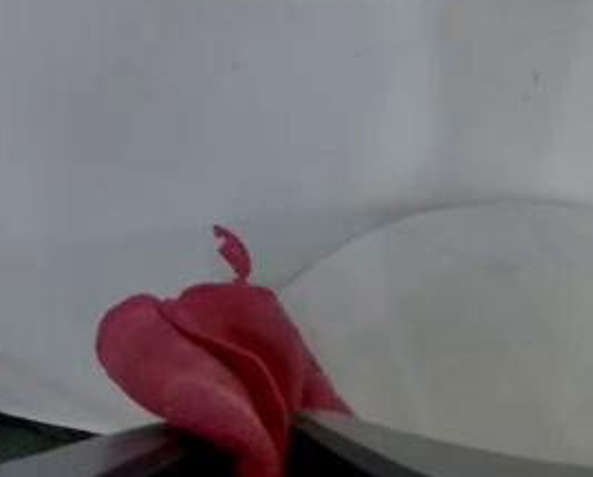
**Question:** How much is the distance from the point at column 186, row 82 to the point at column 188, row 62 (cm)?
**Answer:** Around 1.8 cm.

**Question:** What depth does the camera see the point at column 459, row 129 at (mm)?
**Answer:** Close to 336 mm.

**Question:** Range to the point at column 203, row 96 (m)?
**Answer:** Estimated at 0.291 m.

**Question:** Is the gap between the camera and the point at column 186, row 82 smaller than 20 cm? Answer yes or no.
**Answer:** No.

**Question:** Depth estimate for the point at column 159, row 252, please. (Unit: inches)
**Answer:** Depth: 14.7 in.

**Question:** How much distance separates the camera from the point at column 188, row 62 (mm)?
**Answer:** 273 mm, roughly.

